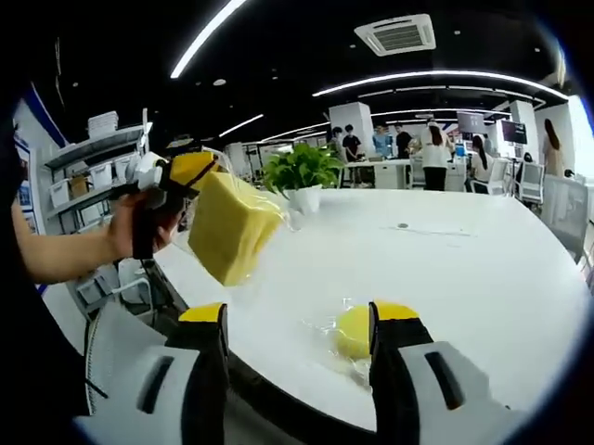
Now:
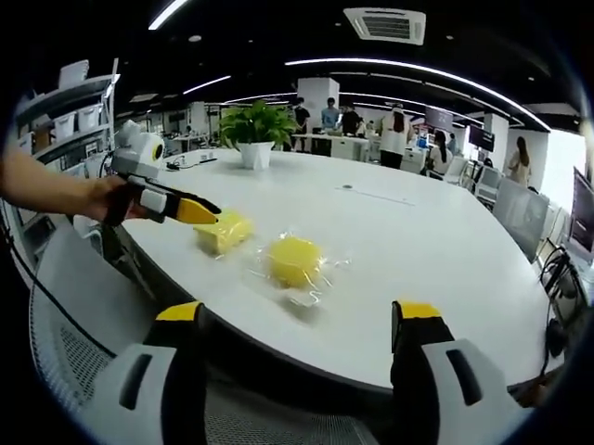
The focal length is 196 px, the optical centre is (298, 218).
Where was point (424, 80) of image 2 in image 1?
[447, 84]
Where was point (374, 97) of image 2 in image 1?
[405, 113]
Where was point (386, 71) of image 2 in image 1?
[410, 84]
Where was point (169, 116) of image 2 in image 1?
hidden
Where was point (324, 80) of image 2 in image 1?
[353, 105]
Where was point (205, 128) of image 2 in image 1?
[246, 168]
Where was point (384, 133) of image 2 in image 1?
[424, 148]
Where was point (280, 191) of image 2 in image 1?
[336, 241]
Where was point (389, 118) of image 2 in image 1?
[425, 132]
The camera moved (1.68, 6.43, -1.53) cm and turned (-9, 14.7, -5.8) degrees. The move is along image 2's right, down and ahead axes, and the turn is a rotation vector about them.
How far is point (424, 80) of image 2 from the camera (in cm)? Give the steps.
Match in image 1: (447, 84)
Lens distortion: too large to triangulate
Depth by eye ≈ 317.4 cm
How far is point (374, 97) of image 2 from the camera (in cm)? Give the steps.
Match in image 1: (405, 113)
Lens distortion: too large to triangulate
Depth by eye ≈ 521.7 cm
